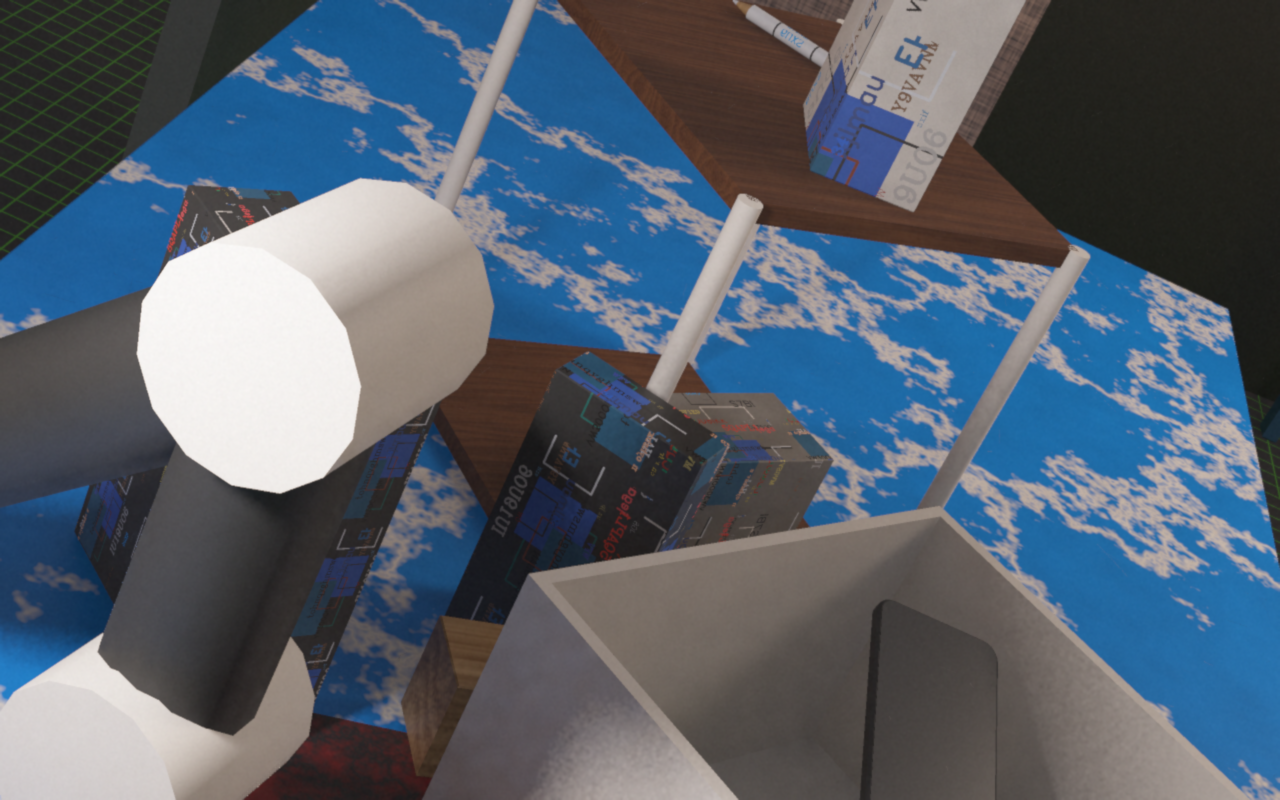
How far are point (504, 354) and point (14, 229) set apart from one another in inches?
67.79

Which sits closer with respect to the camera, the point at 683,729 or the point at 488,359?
the point at 683,729

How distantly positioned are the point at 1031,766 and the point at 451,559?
1.165 feet

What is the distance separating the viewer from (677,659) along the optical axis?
102.6 centimetres

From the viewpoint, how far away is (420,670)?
41.36 inches

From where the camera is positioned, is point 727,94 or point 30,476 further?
point 727,94

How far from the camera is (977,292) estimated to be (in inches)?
73.58

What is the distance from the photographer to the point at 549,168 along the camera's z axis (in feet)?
5.636

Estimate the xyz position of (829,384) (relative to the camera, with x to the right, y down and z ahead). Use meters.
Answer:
(0.148, -0.012, 1.588)

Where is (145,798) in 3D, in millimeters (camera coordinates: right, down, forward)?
(-179, 144, 734)

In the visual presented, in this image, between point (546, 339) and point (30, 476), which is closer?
point (30, 476)

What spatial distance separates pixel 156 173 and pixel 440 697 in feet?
1.898

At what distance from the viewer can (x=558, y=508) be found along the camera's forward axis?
42.92 inches

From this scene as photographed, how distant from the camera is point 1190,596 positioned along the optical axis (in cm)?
153.3

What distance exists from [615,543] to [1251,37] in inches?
124.96

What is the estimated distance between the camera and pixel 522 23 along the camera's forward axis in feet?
4.106

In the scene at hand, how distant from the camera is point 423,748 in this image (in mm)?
1025
